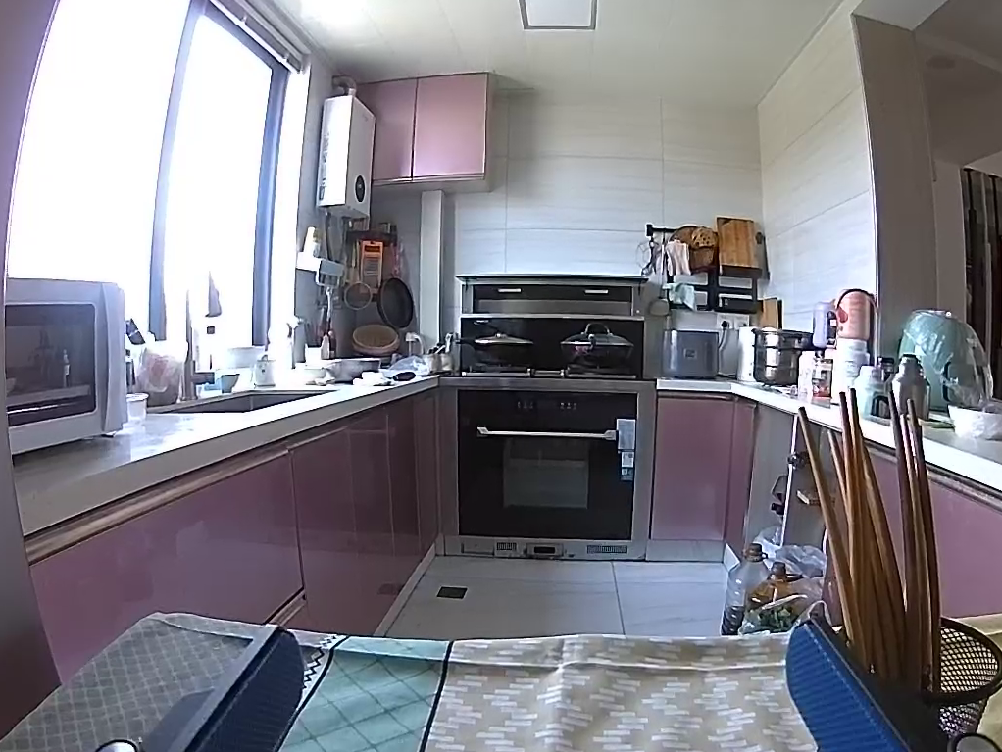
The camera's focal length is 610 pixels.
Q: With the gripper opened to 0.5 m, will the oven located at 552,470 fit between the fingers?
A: No.
